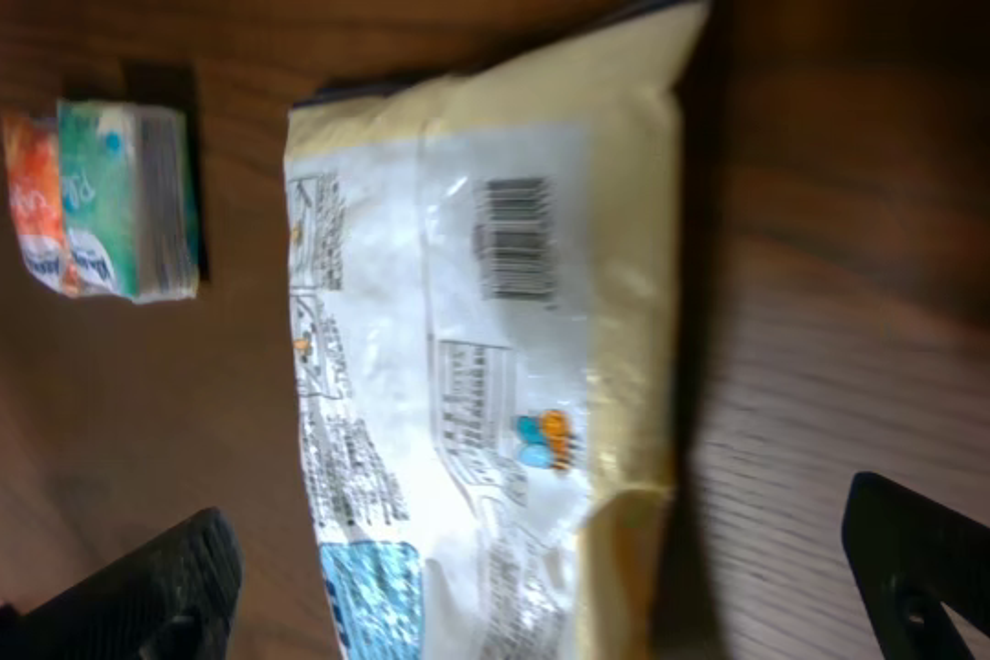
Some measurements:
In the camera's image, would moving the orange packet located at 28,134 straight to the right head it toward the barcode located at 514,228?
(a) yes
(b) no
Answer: a
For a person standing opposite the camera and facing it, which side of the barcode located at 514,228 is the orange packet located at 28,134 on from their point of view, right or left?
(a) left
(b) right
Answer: b
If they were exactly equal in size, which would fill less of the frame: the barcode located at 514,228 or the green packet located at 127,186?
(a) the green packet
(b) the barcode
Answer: a
